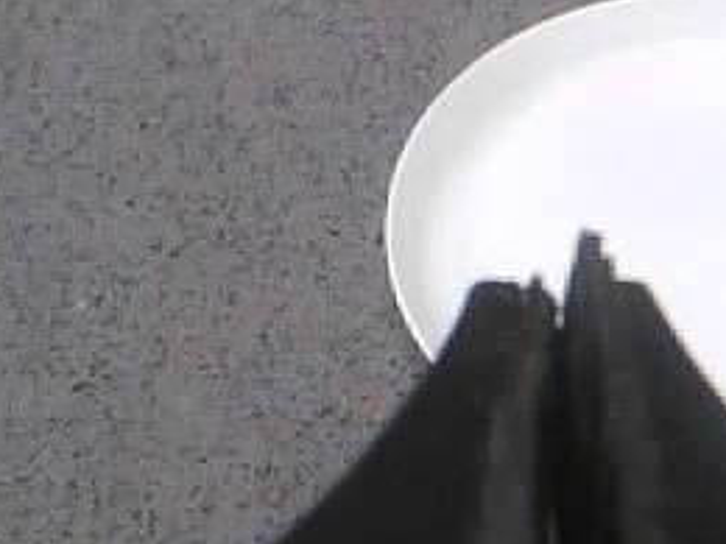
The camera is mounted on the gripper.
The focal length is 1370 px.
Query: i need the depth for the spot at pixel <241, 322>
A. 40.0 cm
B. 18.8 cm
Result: A.
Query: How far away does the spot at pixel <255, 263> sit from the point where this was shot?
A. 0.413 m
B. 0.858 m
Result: A.
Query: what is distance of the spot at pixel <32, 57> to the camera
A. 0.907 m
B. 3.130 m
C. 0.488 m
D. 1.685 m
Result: C.
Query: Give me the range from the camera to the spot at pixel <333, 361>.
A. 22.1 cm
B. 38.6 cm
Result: B.
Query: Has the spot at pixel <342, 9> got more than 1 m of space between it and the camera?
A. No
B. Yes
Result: A.
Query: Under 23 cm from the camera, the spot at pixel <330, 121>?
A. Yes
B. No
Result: B.
